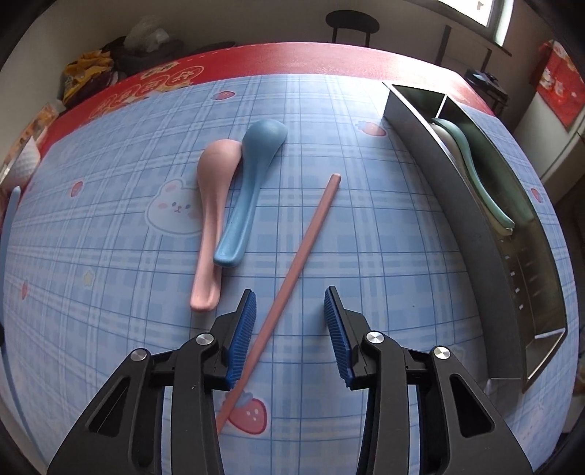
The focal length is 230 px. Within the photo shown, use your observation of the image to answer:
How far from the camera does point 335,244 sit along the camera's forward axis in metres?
0.139

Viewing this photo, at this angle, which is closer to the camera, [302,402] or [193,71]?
[302,402]

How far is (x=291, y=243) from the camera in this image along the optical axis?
14.1cm

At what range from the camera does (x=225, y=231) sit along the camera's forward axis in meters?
0.135

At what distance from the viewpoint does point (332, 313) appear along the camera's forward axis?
0.104m

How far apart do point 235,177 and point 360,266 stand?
0.111m

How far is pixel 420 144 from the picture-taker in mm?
154

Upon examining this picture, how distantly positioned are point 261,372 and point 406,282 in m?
0.102

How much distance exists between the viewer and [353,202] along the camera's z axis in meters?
0.152

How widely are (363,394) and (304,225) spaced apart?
0.110m

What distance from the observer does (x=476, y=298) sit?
4.56 inches

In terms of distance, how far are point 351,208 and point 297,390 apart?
0.120 m

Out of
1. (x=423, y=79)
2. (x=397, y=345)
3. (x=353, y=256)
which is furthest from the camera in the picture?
(x=423, y=79)

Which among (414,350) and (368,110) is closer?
(414,350)

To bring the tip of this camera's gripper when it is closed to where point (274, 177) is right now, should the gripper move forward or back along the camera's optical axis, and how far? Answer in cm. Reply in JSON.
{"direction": "forward", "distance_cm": 3.4}

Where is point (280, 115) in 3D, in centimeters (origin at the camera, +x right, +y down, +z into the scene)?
(-0.8, -12.7, 20.0)

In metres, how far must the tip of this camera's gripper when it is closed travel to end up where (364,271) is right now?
0.049

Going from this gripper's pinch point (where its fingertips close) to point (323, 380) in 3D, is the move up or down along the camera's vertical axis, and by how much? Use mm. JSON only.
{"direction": "down", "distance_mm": 39}

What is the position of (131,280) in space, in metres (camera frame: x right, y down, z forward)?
(-0.113, 0.027, 0.133)

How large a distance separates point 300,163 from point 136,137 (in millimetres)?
207

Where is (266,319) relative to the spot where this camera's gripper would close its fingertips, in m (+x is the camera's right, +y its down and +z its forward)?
(-0.014, 0.007, -0.008)

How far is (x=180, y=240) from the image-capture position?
0.474 ft

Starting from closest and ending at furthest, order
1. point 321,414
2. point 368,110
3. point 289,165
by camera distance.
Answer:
point 321,414
point 289,165
point 368,110

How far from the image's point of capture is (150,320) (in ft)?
0.396

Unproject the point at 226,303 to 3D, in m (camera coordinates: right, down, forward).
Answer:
(-0.036, 0.036, 0.126)

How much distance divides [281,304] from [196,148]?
0.158 meters

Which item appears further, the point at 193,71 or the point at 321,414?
the point at 193,71
